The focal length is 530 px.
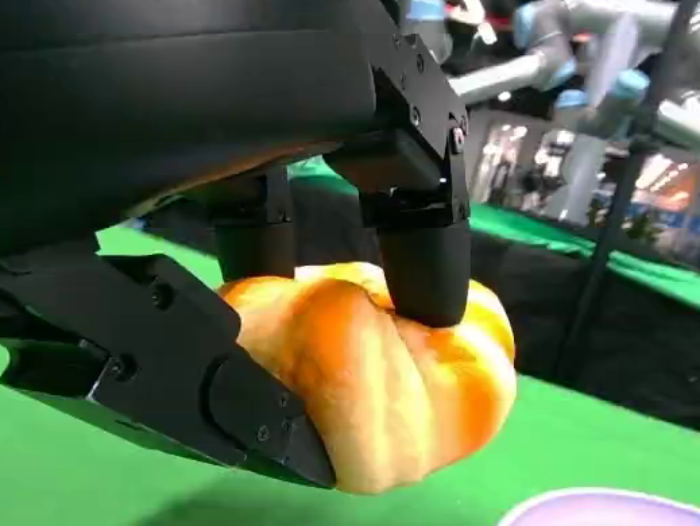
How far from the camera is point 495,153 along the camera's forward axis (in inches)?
198.02

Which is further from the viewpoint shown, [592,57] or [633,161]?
[592,57]

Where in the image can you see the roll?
(386, 376)

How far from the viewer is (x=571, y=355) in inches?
29.04

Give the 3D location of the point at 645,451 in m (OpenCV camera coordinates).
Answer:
(0.190, 0.122, 0.324)

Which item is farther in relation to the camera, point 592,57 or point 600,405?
point 592,57

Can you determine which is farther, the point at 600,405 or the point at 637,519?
the point at 600,405

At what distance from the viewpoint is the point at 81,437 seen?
212 mm

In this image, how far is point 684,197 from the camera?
15.238ft

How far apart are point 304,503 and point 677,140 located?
4.640 ft

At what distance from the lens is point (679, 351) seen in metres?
0.683

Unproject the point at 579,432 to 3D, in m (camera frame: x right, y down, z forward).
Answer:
(0.148, 0.110, 0.331)

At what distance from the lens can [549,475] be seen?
0.867 ft

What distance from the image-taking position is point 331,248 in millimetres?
903

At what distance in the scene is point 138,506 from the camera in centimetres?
18.0

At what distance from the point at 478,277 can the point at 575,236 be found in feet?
0.563

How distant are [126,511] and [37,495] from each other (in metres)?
0.028

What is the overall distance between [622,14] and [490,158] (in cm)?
362.9
